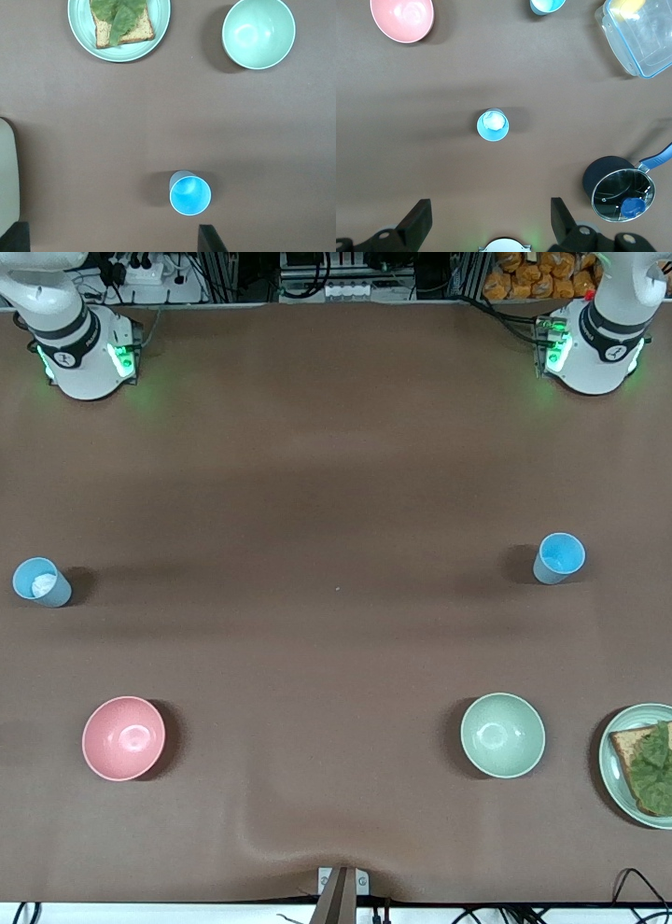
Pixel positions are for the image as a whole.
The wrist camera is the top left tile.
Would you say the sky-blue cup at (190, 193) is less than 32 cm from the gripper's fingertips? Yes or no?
no
